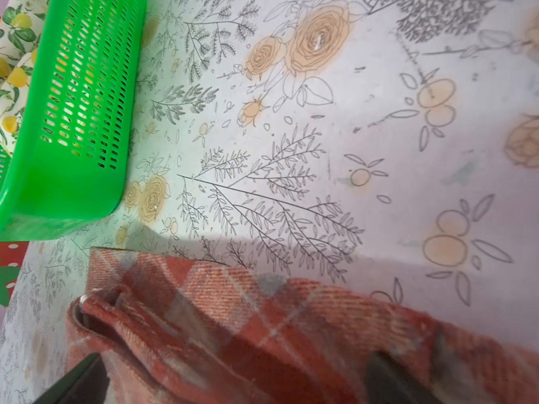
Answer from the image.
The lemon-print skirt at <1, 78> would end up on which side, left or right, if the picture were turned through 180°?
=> Right
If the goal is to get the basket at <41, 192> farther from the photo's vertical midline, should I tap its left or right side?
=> Right
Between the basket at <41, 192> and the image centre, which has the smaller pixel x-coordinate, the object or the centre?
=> The object
